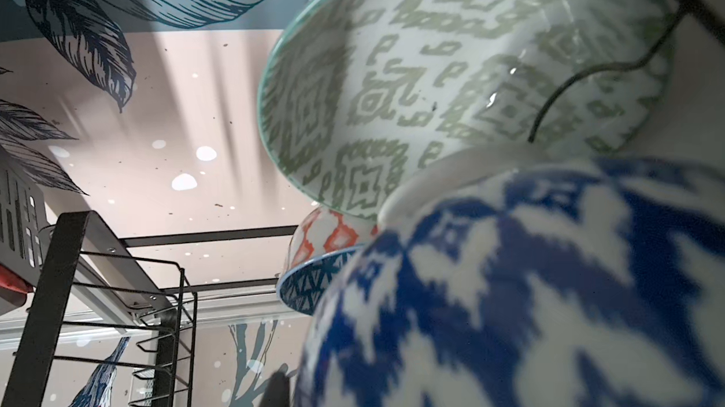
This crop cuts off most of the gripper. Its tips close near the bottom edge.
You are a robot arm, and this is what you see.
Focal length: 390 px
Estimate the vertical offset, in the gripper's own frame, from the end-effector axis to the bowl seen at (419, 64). 50mm up
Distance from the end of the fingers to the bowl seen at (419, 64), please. 124mm
